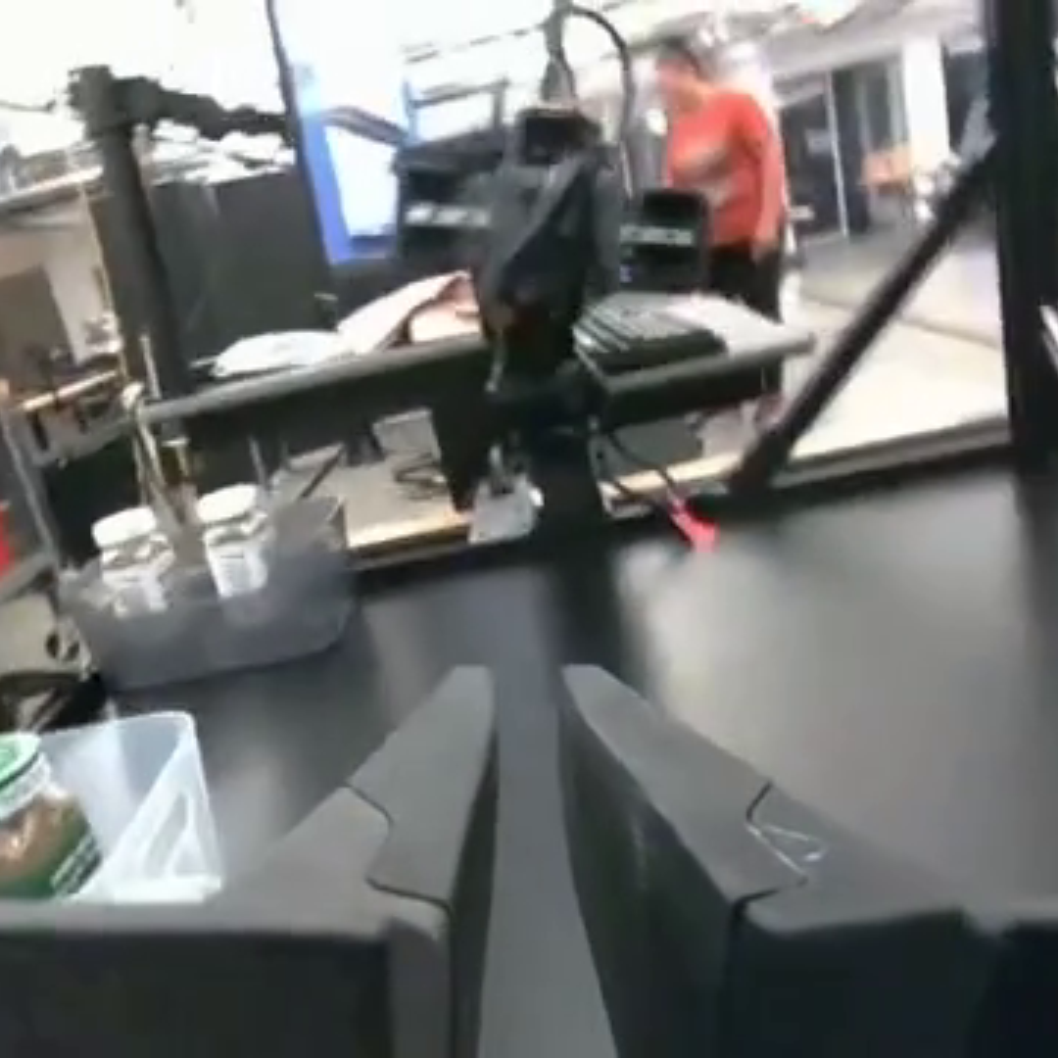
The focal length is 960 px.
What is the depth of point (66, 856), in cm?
34.5
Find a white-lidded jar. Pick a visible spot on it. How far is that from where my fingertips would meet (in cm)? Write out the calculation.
Where the fingertips would meet: at (528, 704), depth ≈ 11.0 cm
White-lidded jar: at (133, 548), depth ≈ 71.2 cm
Ahead = object depth - fingertip depth = 71.2 - 11.0 = 60.2 cm
Right of the fingertips ≈ -23.9 cm
Down from the fingertips ≈ -1.1 cm
Straight-line distance = sqrt(ahead^2 + right^2 + down^2) = sqrt(60.2^2 + (-23.9)^2 + (-1.1)^2) = 64.8 cm
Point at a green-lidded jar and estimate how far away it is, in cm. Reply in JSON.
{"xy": [16, 850], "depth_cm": 32.9}
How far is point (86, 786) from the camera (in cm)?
42.8
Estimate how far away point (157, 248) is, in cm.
117.9
